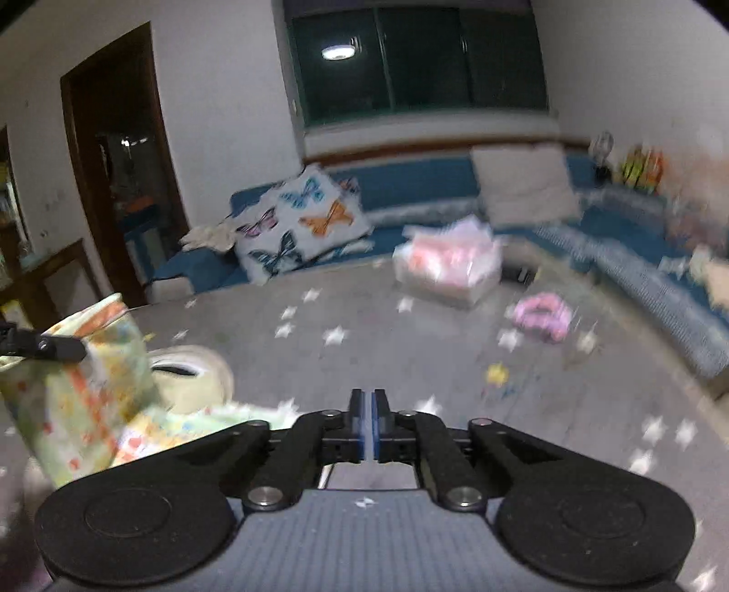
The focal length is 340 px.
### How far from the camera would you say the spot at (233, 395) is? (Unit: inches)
The camera is 12.7 inches from the spot at (233, 395).

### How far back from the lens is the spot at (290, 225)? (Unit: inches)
Around 58.8 inches.

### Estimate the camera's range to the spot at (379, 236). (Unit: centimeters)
That's 163.6 centimeters.

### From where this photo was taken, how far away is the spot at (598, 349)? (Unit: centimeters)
I'd estimate 28.8 centimeters.

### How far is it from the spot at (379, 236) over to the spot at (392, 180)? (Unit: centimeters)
36.0 centimeters or so.

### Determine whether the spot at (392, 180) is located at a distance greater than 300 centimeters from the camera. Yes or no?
No

